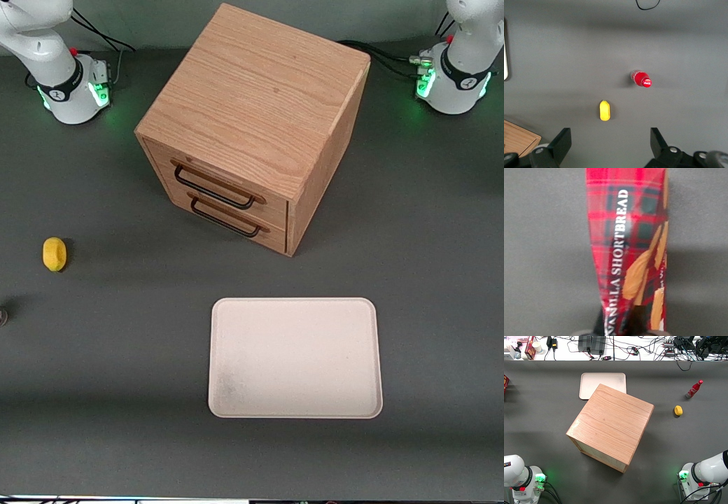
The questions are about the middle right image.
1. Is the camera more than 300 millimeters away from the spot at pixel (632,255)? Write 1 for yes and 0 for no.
0
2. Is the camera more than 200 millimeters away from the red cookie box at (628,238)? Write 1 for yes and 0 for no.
0
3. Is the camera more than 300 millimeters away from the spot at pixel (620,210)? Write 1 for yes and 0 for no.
0
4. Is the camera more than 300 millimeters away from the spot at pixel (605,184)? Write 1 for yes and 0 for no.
0
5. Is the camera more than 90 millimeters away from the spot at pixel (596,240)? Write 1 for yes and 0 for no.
1
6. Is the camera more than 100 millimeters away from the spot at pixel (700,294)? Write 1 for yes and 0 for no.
1
